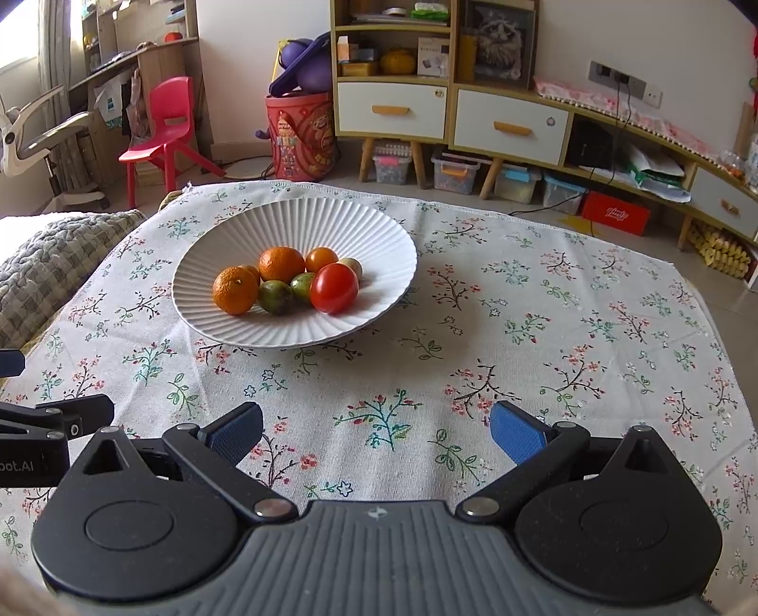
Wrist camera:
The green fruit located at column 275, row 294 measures 3 centimeters across.
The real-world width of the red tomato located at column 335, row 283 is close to 3 centimeters.
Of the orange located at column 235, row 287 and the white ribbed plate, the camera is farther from the white ribbed plate.
